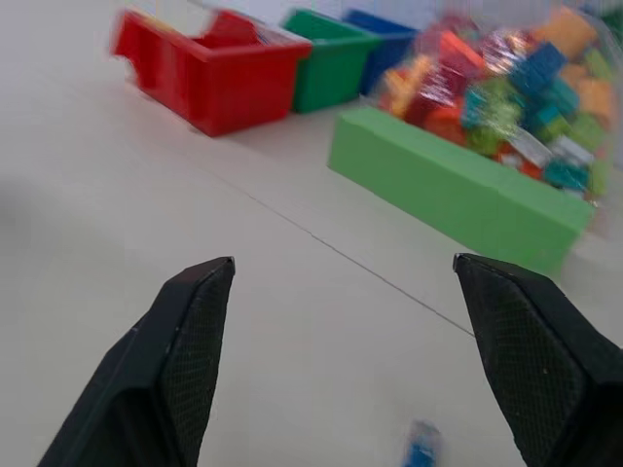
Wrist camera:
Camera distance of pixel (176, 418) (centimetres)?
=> 6.2 cm
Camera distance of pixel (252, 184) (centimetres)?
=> 31.5 cm
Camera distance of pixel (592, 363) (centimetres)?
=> 5.8 cm
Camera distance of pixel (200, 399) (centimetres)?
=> 7.2 cm
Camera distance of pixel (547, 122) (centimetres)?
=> 34.0 cm
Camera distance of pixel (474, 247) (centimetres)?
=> 29.8 cm
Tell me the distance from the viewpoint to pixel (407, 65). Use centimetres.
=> 40.9 cm
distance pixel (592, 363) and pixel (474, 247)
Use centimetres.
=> 25.5 cm
